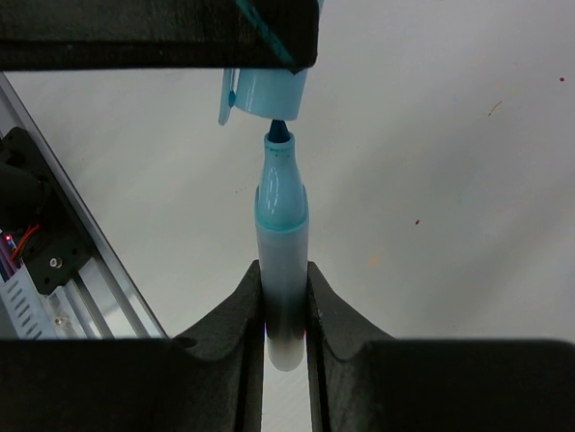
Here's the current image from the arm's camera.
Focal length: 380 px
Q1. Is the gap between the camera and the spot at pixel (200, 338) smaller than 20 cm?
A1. Yep.

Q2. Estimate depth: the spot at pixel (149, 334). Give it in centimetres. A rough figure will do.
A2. 32 cm.

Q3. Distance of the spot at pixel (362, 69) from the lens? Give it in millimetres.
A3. 307 mm.

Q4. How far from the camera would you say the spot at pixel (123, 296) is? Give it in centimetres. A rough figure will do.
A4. 34 cm.

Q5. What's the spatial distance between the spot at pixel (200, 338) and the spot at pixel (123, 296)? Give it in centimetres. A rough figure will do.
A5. 29 cm.

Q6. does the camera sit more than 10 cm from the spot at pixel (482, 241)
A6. Yep.

